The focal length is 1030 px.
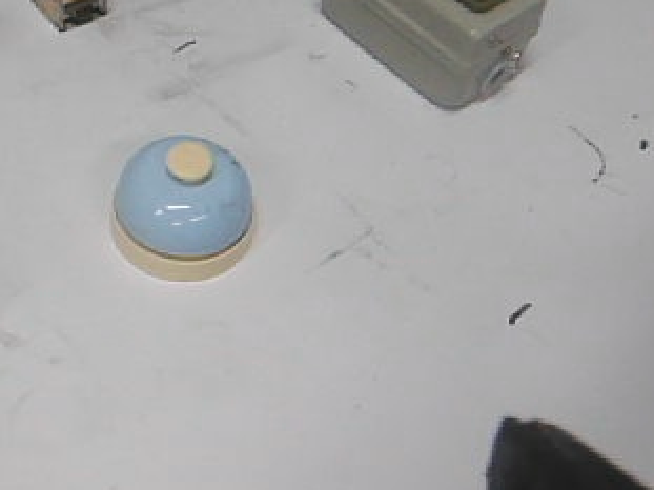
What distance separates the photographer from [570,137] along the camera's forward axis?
52.3 centimetres

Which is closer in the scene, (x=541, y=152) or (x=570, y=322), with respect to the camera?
(x=570, y=322)

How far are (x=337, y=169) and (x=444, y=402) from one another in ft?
0.41

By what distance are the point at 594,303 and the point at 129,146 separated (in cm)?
21.7

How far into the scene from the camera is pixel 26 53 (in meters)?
0.49

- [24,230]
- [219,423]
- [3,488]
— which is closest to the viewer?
[3,488]

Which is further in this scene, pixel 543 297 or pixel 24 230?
pixel 543 297

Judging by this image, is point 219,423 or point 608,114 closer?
point 219,423

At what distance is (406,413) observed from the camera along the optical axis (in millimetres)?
413

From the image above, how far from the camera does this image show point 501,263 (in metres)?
0.47

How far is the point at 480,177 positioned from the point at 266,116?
105 millimetres

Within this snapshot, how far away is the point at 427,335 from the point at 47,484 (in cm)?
16.7

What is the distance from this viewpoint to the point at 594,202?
0.50m

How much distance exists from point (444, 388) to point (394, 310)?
4.0cm

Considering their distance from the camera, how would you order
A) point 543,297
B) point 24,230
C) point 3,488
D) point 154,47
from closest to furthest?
point 3,488
point 24,230
point 543,297
point 154,47

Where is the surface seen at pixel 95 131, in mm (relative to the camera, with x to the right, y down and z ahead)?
(-108, -53, 473)

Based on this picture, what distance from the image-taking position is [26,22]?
0.51 meters

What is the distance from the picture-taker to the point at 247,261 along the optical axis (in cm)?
44.3

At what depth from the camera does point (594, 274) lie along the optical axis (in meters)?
0.47

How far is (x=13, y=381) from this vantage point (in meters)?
0.39

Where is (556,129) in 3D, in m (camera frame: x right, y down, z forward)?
(0.111, -0.057, 0.525)

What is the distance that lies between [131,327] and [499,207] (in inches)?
7.15

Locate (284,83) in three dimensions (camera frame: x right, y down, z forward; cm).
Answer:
(-2.1, -8.0, 51.2)
